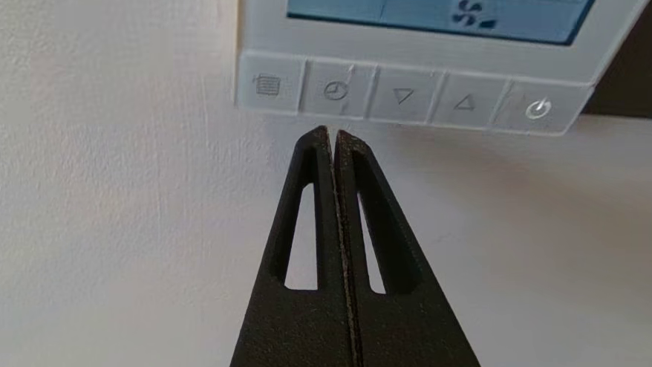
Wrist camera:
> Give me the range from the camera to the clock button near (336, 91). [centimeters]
11.4 centimeters
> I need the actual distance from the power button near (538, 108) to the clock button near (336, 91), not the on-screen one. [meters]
0.050 meters
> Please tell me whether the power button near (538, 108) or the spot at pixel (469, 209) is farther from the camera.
The spot at pixel (469, 209)
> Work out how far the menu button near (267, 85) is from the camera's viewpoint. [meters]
0.111 meters
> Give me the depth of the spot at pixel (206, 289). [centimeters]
19.0 centimeters
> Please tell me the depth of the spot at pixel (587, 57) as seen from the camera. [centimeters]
11.2 centimeters
